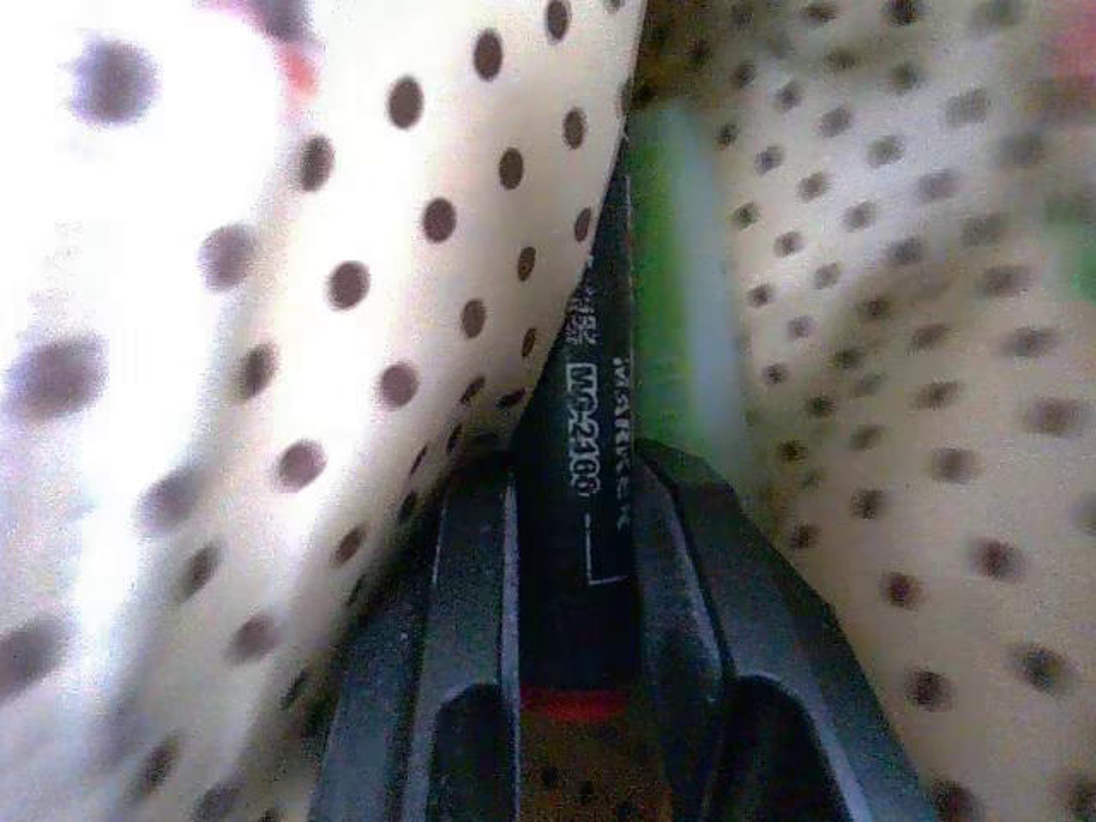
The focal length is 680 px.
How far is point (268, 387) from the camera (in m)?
0.057
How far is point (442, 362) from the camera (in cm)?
7.1
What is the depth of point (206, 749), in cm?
6.1
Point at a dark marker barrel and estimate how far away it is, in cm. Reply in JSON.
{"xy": [572, 444], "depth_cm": 8.6}
